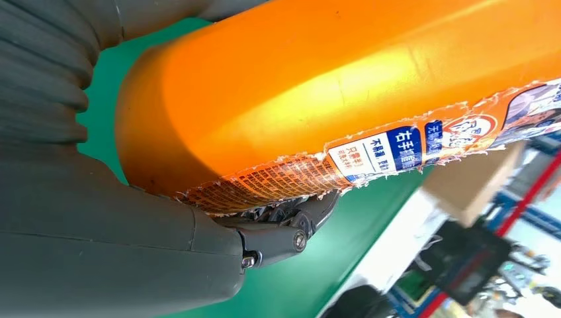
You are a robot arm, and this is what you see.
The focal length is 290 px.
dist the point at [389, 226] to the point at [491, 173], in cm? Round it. Somewhere around 26cm.
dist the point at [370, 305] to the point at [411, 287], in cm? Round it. Somewhere around 188cm.
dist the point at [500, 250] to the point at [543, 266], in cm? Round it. Somewhere around 259cm.
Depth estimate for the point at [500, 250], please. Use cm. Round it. The depth is 172cm.
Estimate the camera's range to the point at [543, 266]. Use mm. Depth: 3402mm.
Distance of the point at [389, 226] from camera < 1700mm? yep
